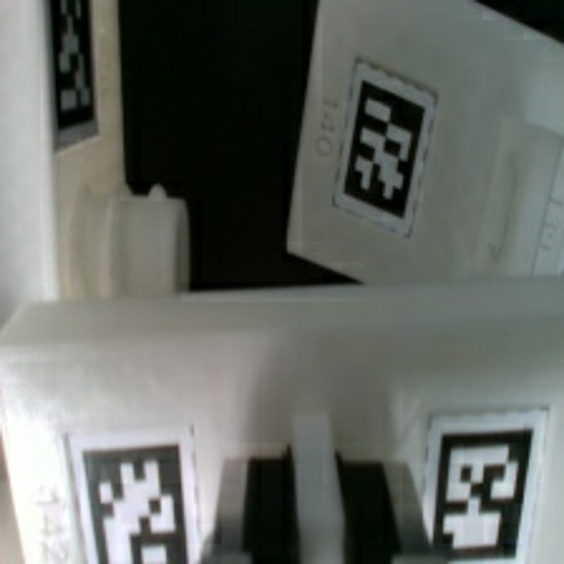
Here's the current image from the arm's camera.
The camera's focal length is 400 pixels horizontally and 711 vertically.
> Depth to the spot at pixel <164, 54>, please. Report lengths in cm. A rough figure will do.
approximately 13 cm
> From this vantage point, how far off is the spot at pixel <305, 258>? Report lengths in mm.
approximately 130 mm
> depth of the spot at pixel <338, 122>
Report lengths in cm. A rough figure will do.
approximately 12 cm
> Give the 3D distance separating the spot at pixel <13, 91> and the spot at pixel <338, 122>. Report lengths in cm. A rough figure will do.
approximately 10 cm
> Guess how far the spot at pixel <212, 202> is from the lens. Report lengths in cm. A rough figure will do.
approximately 14 cm
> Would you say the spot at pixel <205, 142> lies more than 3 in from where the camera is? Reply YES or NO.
YES
